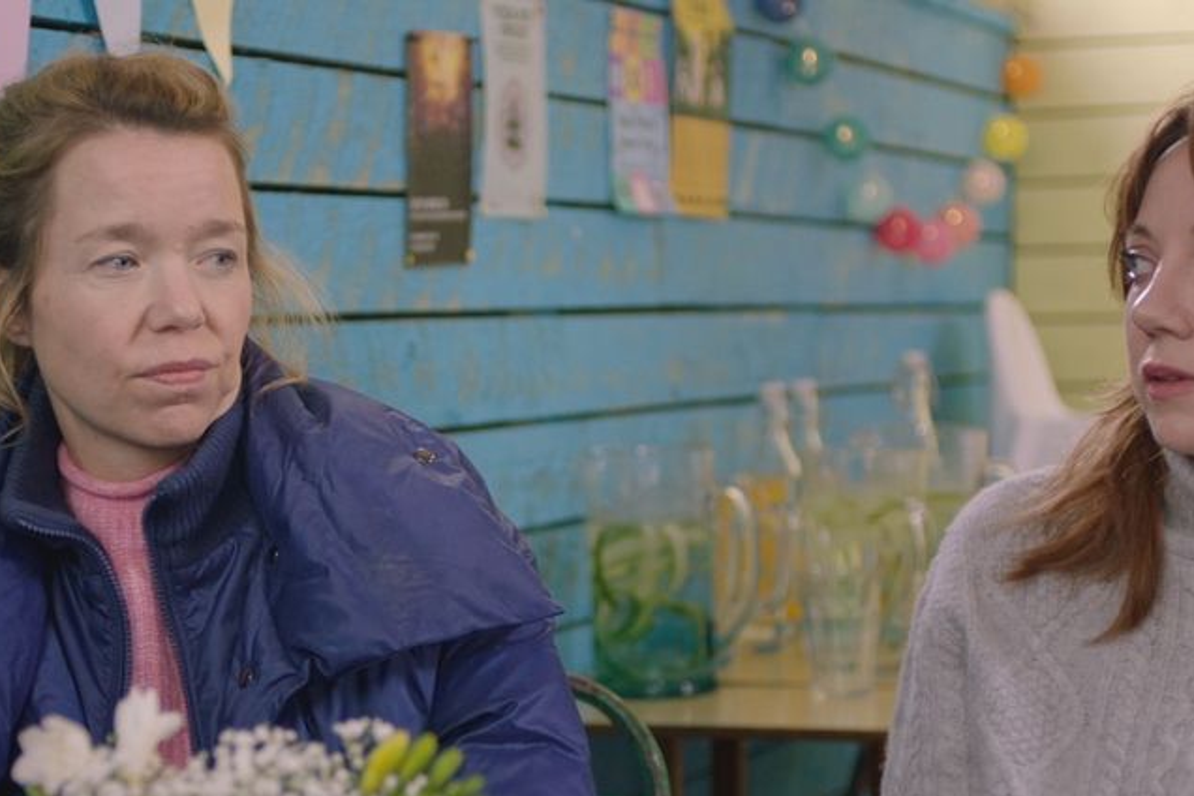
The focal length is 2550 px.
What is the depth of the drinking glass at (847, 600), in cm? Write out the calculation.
Edges: (840, 525), (847, 698)
Real size ≈ 22.7 cm
Apparent size = sqrt((847 - 840)^2 + (698 - 525)^2) = 173 px
Depth = focal length * real size / apparent size = 2550 * 22.7 / 173 = 334.6 cm
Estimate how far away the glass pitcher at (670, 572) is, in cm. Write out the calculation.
Edges: (670, 447), (670, 698)
Real size ≈ 33.0 cm
Apparent size = 698 - 447 = 251 px
Depth = focal length * real size / apparent size = 2550 * 33.0 / 251 = 335.3 cm
